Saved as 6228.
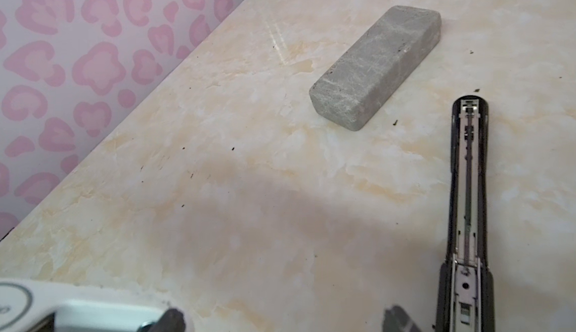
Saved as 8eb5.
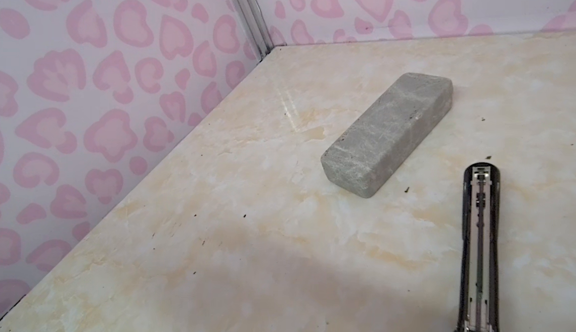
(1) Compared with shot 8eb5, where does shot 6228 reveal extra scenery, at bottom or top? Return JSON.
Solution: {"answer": "bottom"}
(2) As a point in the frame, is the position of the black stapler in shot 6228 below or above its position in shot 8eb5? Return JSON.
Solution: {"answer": "above"}
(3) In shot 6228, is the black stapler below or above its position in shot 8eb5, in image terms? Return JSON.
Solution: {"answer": "above"}
